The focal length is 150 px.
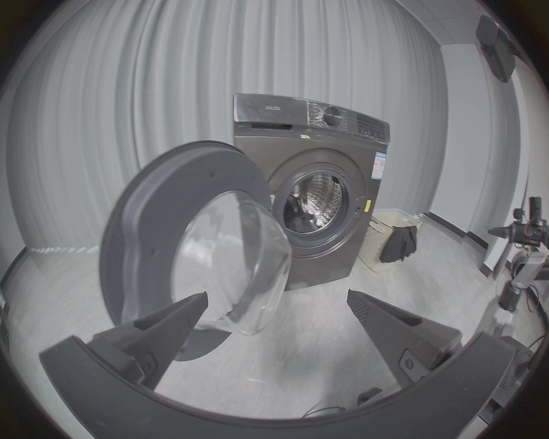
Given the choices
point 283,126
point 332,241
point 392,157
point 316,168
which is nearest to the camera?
point 283,126

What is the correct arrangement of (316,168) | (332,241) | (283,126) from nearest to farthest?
(283,126) → (316,168) → (332,241)

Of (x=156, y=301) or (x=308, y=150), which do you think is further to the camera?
(x=308, y=150)

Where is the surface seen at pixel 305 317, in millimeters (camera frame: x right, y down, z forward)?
(148, 467, 618)

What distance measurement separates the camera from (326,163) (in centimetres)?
48.3

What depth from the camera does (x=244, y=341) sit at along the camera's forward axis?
1.671 feet

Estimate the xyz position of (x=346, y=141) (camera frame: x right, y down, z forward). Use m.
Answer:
(0.248, -0.266, 0.442)

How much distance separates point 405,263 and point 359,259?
41.1cm

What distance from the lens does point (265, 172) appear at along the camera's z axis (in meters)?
0.452

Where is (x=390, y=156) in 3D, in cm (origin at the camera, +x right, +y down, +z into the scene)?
(111.4, -60.0, 112.4)

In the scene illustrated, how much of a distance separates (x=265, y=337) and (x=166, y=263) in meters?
0.596

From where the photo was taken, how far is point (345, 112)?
40.2 cm

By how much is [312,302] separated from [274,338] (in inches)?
10.51

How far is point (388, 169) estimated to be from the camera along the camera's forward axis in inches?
48.38

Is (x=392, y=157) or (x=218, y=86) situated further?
(x=392, y=157)

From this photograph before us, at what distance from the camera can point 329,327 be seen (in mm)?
566

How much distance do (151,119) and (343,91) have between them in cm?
128.5

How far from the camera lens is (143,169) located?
0.128m

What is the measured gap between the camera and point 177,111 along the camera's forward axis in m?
0.663

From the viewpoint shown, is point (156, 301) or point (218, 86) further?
point (218, 86)

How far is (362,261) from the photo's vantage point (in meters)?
0.948

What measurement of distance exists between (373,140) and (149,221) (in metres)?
0.667

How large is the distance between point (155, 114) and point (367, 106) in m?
1.476
